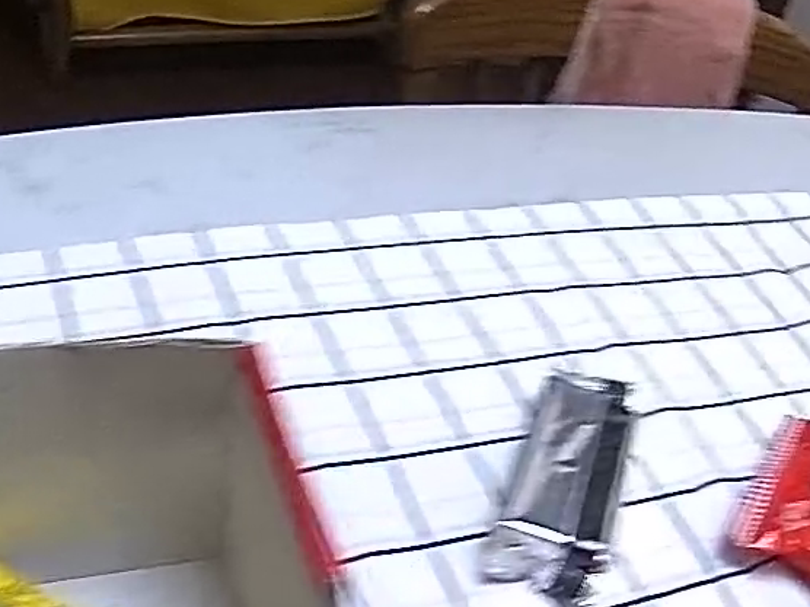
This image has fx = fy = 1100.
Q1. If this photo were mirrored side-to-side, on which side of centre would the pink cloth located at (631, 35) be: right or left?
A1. Left

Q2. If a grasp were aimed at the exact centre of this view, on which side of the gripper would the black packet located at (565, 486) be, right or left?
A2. Right

